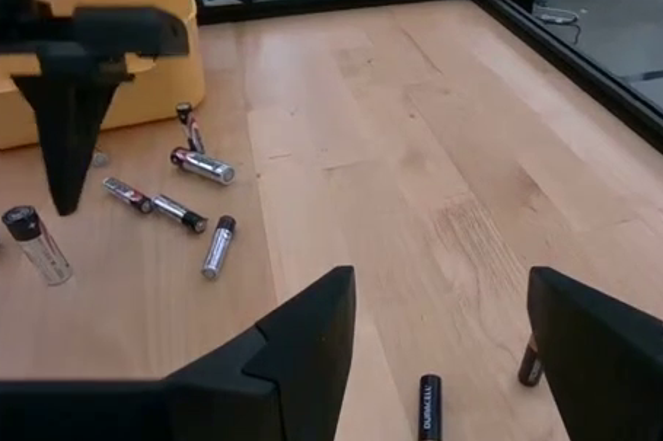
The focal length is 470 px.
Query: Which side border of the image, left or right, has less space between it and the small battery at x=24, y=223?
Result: left
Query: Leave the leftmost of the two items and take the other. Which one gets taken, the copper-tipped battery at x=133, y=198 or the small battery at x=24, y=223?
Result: the copper-tipped battery
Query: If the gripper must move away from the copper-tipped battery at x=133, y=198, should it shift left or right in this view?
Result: right
